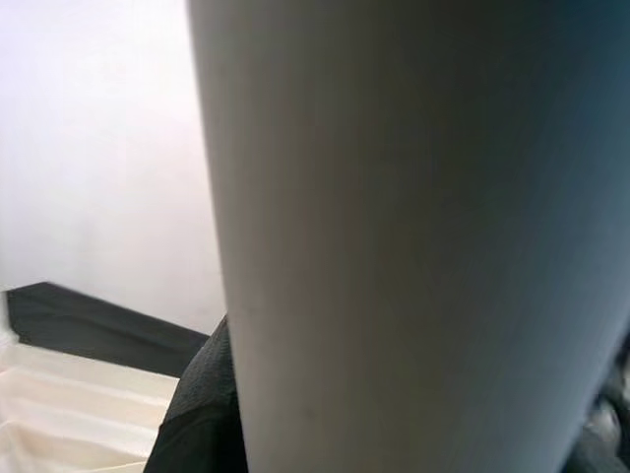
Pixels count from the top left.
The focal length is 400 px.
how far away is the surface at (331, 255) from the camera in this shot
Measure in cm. 5.1 cm
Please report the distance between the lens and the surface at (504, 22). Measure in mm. 43 mm
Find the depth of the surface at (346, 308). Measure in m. 0.052 m
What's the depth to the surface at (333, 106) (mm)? 48 mm
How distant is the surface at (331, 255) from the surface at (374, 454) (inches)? 1.2 in
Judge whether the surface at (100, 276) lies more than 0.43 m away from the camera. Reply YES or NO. YES
